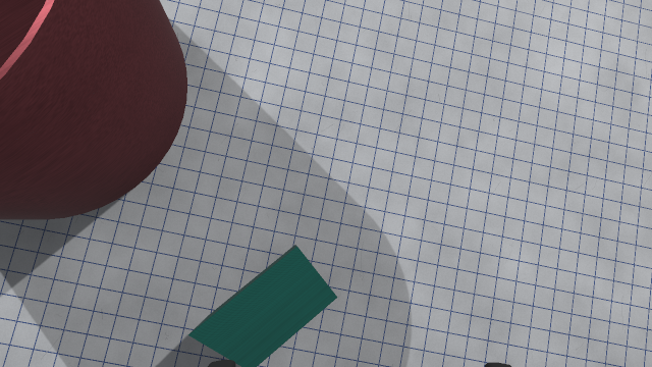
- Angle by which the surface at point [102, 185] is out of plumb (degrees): 2
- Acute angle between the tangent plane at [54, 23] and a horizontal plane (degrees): 90
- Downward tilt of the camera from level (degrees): 81
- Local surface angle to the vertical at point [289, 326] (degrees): 41
